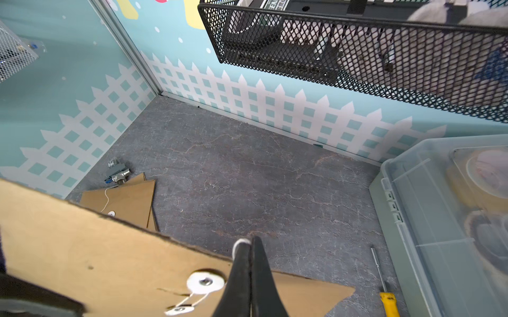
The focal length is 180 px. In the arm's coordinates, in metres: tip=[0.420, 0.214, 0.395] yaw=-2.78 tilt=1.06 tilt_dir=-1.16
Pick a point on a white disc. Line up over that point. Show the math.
White disc: pixel (203, 282)
Where the gripper would land: (267, 275)
Offset right in the picture ≈ -0.034 m
Offset up in the picture ≈ -0.012 m
Picture right, in the arm's axes = (cos(yaw), sin(yaw)) = (cos(-2.78), sin(-2.78)) = (-0.935, -0.354)
Picture up, in the arm's axes = (-sin(yaw), cos(yaw)) = (0.354, -0.935)
Move = offset right × picture right + offset up × picture up = -0.034 × (-0.935, -0.354) + (-0.012) × (0.354, -0.935) = (0.028, 0.023) m
New position = tip + move = (0.420, 0.214) + (0.028, 0.023) = (0.448, 0.237) m
Distance to move = √(0.028² + 0.023²) = 0.036 m
Already lined up (within 0.02 m)? 0.036 ≥ 0.02, so no
